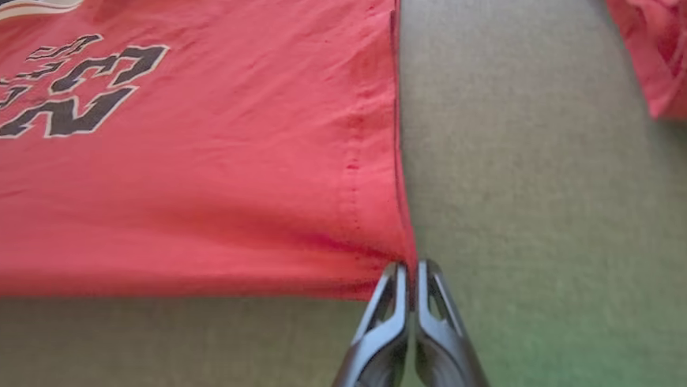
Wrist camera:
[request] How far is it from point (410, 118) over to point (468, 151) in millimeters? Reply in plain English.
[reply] About 30 millimetres, straight-line.
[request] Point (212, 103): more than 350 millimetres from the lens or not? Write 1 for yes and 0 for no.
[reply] 0
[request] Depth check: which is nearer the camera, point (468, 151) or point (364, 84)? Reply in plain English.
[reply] Looks like point (468, 151).
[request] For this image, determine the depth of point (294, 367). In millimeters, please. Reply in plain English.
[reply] Somewhere near 120 millimetres.
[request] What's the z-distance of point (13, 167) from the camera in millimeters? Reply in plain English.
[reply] I'd say 210 millimetres.
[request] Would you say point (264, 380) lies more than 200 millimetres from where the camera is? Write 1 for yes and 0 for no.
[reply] 0
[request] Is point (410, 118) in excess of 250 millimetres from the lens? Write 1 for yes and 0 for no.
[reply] 0
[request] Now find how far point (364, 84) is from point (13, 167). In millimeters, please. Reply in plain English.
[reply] 174 millimetres or so.
